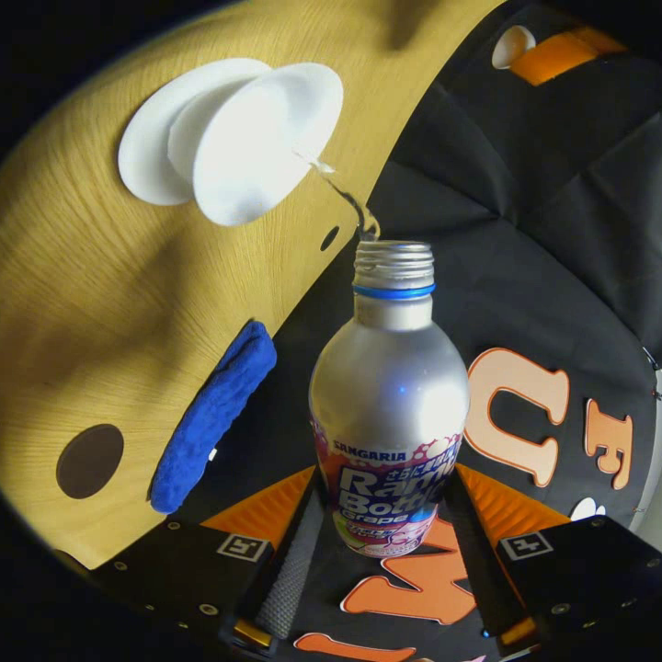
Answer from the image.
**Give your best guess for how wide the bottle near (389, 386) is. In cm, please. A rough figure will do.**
5 centimetres

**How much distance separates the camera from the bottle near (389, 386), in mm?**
91 millimetres

